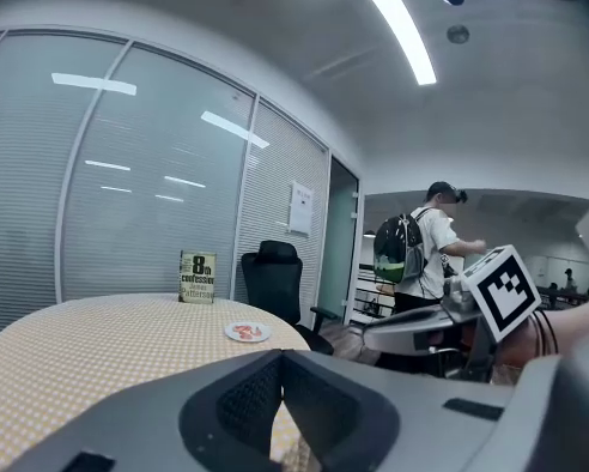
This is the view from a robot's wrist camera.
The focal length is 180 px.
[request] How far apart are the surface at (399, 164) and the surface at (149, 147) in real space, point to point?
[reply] Somewhere around 3.08m.
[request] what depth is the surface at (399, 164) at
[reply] Its depth is about 2.61m.
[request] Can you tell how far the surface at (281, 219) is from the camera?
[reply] Estimated at 1.61m.
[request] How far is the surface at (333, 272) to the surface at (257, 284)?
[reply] Roughly 1.74m.
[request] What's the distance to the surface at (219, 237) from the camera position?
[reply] Its depth is about 1.17m.
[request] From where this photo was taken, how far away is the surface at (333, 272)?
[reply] It's roughly 2.73m from the lens.
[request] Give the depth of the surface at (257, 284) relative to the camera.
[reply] Depth: 1.24m.
